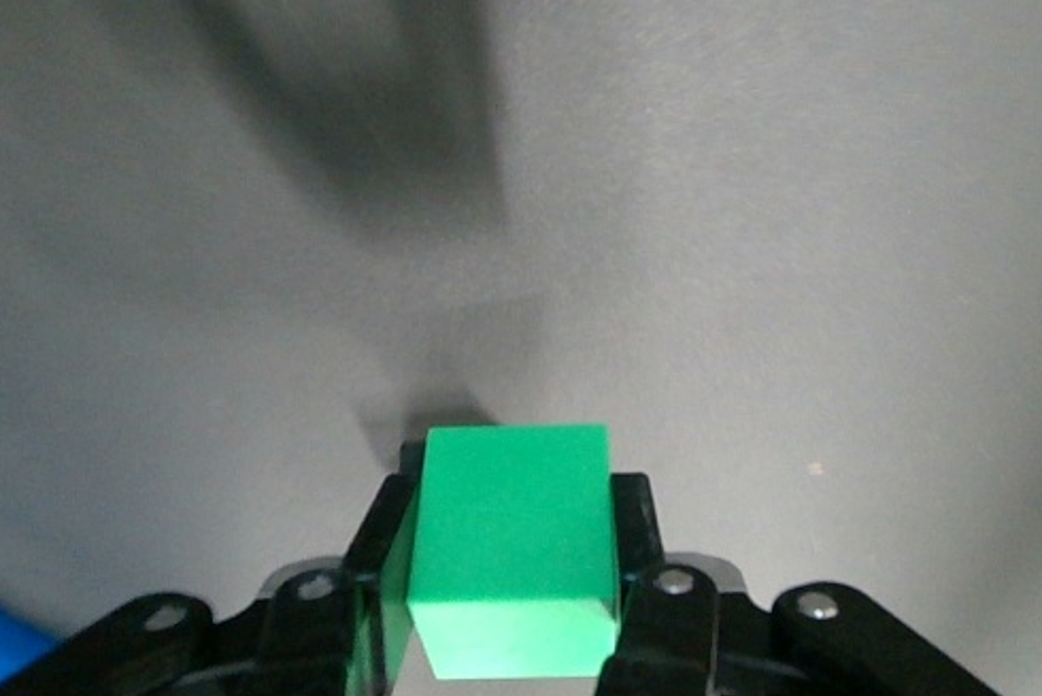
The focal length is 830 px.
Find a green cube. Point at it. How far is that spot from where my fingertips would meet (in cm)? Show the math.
Where the fingertips would meet: at (518, 557), depth ≈ 16.4 cm
Green cube: at (513, 592), depth ≈ 13.3 cm
Forward = object depth − fingertip depth = 13.3 − 16.4 = -3.1 cm
Right of the fingertips ≈ 0.1 cm
Down from the fingertips ≈ -0.6 cm
Distance = √(forward² + right² + down²) = √((-3.1)² + 0.1² + (-0.6)²) = 3.2 cm
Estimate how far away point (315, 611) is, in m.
0.112
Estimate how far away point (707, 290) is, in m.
0.228
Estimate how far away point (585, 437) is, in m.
0.153
